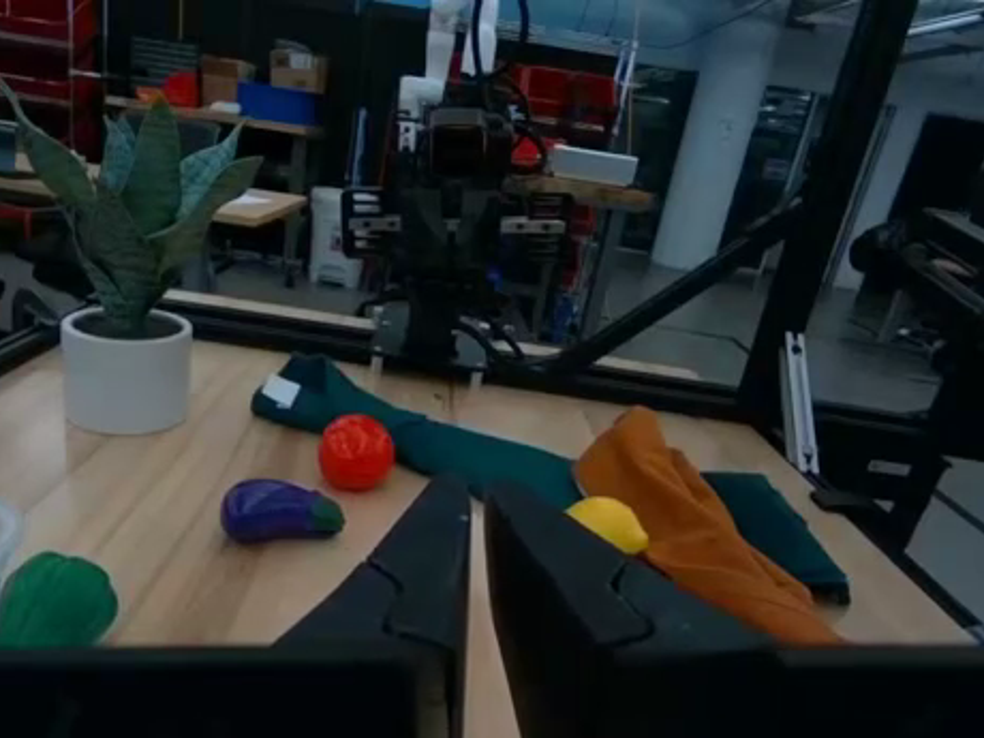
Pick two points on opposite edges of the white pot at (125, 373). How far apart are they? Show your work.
Physical size: about 9.0 cm
Opposite edges: (65, 371), (189, 371)
Apparent size = 189 - 65 = 124 px
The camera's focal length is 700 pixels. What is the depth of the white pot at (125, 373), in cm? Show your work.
Distance from the camera = focal length * physical size / apparent size = 700 * 9.0 / 124 = 50.8 cm
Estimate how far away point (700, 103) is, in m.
4.878
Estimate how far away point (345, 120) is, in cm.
453.0
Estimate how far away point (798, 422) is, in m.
0.702
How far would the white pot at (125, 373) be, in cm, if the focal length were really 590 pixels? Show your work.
Distance from the camera = focal length * physical size / apparent size = 590 * 9.0 / 124 = 42.8 cm
